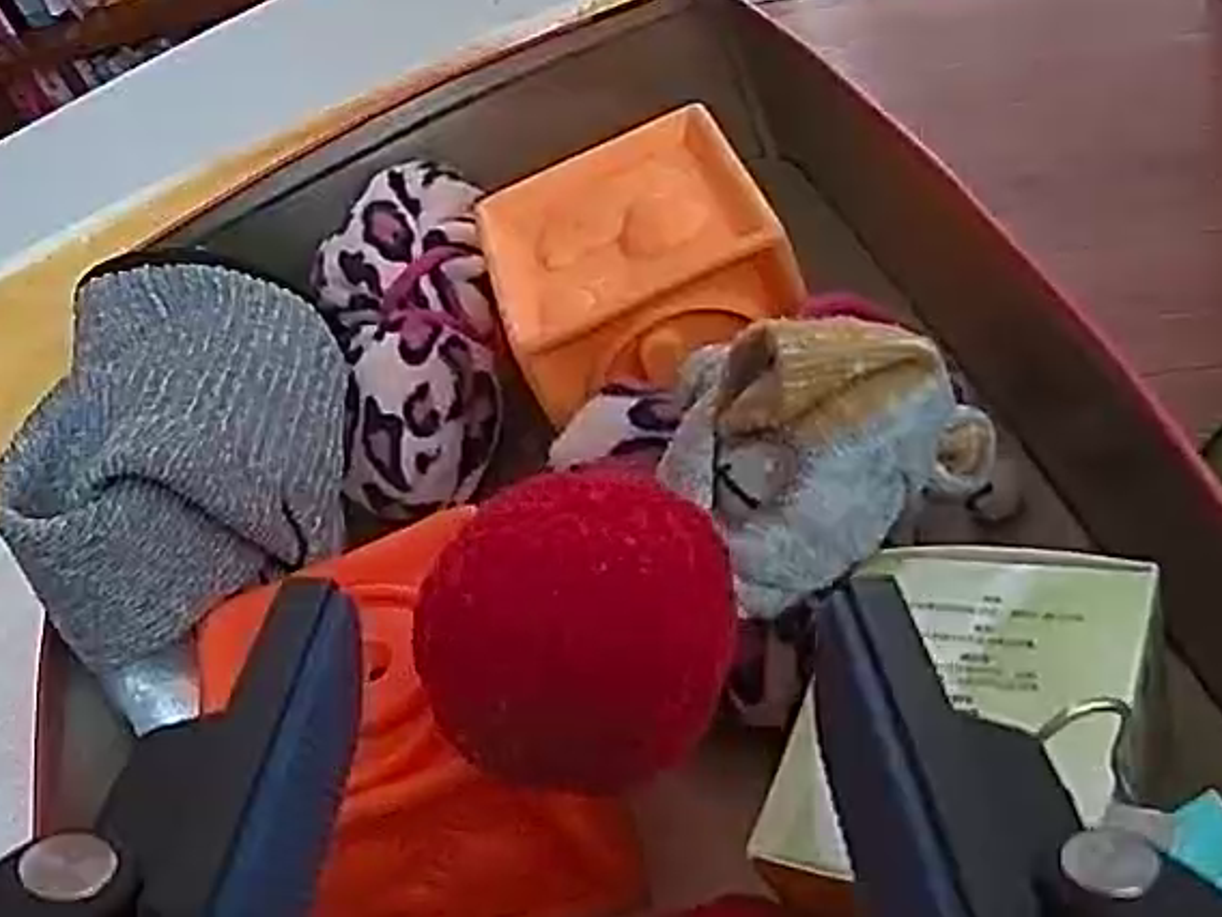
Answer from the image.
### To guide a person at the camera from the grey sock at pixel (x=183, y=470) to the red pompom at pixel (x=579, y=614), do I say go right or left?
right

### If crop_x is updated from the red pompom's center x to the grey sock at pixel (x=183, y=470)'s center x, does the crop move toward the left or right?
left

